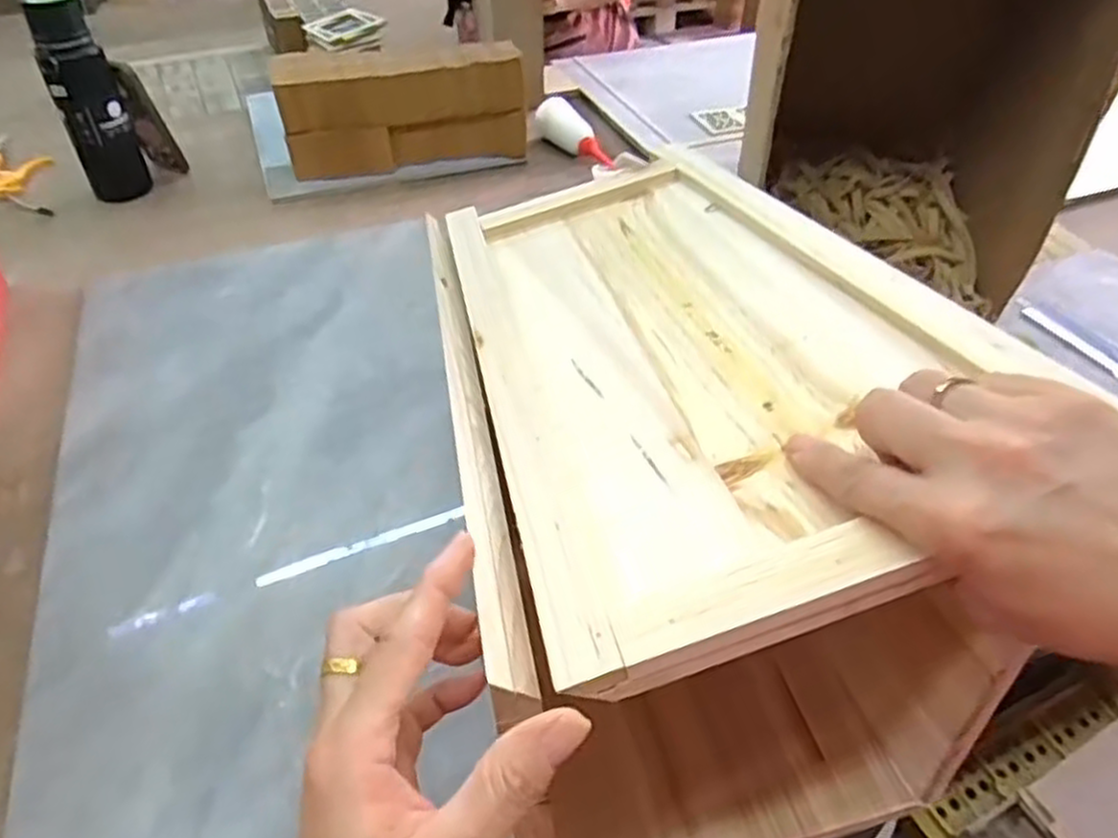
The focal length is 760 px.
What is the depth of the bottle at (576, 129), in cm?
121.0
